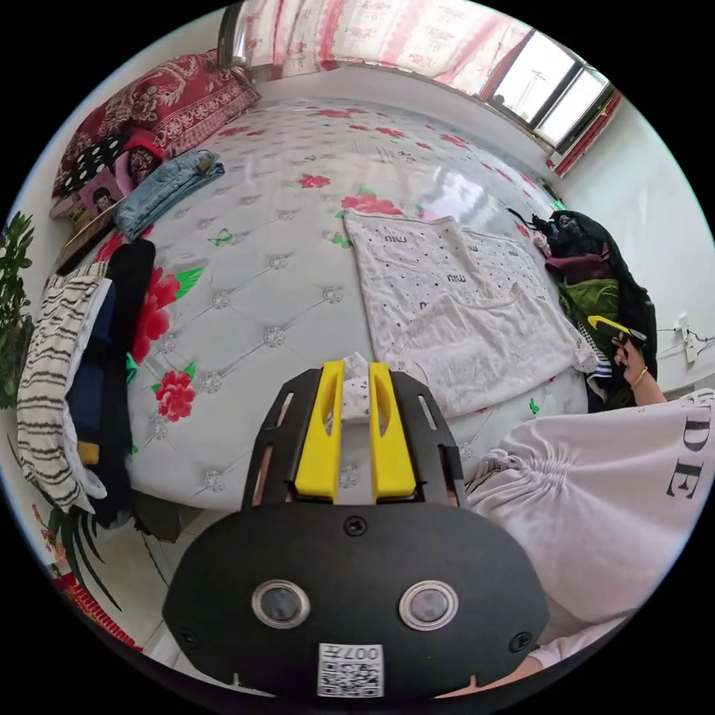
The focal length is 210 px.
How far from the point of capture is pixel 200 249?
1.075 feet

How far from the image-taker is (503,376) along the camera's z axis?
37.4 centimetres

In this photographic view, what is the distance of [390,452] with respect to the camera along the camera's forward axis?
0.072 meters

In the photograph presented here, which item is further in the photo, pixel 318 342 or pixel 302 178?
pixel 302 178

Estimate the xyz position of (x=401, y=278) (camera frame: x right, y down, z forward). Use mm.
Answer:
(83, -165, 389)

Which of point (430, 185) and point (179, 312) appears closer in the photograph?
point (179, 312)

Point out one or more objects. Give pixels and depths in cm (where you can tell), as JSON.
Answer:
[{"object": "red pillow", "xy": [171, 97]}, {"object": "flowered bed", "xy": [261, 246], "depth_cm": 35.4}, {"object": "white short sleeve shirt", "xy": [454, 313], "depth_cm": 38.7}]

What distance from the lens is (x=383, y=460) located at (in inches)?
2.74

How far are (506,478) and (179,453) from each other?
479 millimetres

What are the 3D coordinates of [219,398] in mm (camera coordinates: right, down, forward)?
(-213, 55, 275)

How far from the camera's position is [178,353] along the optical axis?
0.276m

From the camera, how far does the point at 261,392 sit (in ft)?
0.953

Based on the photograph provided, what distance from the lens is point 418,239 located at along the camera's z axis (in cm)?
43.2

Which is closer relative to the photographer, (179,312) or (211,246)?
(179,312)

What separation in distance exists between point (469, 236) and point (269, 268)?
52.8 cm

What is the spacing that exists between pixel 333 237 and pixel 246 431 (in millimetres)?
393

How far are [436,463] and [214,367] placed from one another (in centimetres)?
33.8

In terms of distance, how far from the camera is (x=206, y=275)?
0.318 m
